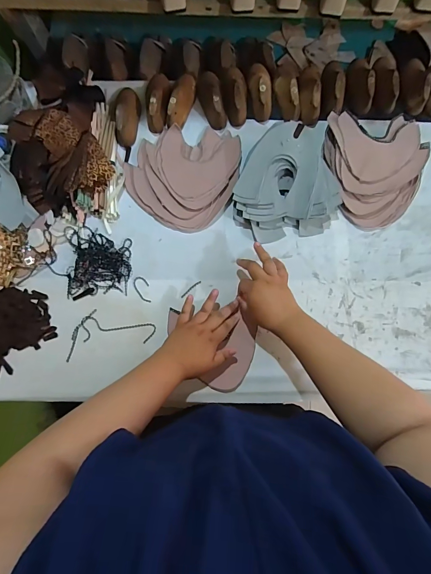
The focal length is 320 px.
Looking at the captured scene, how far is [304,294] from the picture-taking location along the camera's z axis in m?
0.63

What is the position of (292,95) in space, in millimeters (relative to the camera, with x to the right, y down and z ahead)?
(157, -394, 656)

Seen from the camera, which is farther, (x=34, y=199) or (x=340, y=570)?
(x=34, y=199)

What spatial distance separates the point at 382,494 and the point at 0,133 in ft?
2.75

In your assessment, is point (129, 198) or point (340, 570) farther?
point (129, 198)

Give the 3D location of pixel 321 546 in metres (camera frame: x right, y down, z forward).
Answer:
(0.066, 0.162, 0.199)

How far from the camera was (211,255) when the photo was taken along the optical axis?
64.1 centimetres

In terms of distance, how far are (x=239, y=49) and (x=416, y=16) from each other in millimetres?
436

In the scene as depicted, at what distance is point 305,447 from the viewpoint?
319 millimetres

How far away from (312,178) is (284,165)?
0.199ft

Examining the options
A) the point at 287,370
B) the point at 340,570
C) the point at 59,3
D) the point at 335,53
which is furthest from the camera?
the point at 335,53

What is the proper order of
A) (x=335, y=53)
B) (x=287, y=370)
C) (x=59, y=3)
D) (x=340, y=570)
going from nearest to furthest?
1. (x=340, y=570)
2. (x=287, y=370)
3. (x=59, y=3)
4. (x=335, y=53)

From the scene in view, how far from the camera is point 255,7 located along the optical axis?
2.107 ft

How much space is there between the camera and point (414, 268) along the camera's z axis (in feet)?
2.09

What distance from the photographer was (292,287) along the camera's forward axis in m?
0.63

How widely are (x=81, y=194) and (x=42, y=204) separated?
0.262 ft

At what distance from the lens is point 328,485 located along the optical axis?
0.823 feet

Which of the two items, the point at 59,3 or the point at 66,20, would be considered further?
the point at 66,20

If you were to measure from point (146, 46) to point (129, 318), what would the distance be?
0.68 m

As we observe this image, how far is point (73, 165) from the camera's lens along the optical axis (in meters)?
0.61

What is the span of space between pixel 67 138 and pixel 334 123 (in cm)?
52.5

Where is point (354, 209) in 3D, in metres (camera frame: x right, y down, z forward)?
(0.279, -0.157, 0.642)

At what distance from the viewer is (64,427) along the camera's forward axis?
0.37 m
